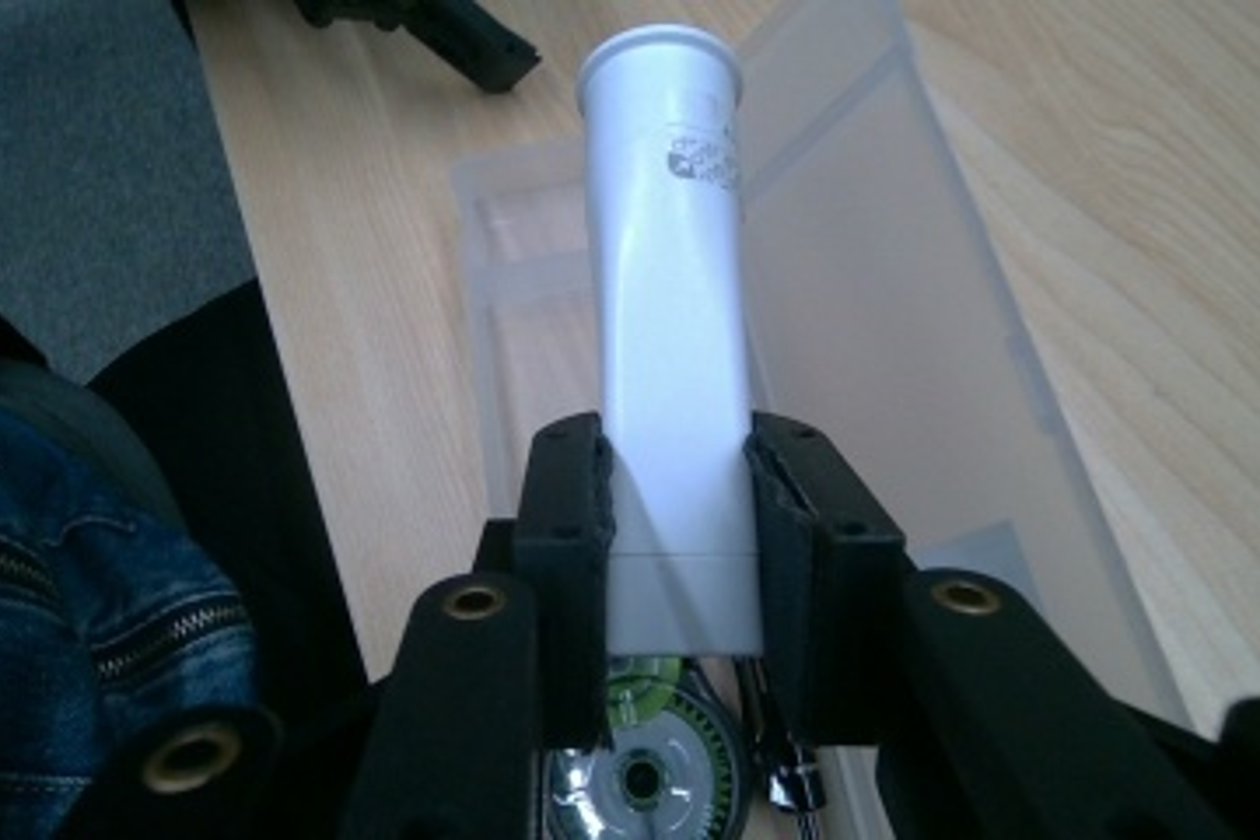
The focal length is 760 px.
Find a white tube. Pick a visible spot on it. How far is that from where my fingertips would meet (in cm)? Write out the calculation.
Where the fingertips would meet: pixel (667, 478), depth ≈ 11.2 cm
White tube: pixel (708, 607), depth ≈ 9.3 cm
Forward = object depth − fingertip depth = 9.3 − 11.2 = -1.9 cm
Right of the fingertips ≈ 0.4 cm
Down from the fingertips ≈ 1.4 cm
Straight-line distance = √(forward² + right² + down²) = √((-1.9)² + 0.4² + 1.4²) = 2.4 cm
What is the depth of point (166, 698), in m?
0.22
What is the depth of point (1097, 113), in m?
0.25
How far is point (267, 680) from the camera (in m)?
0.26
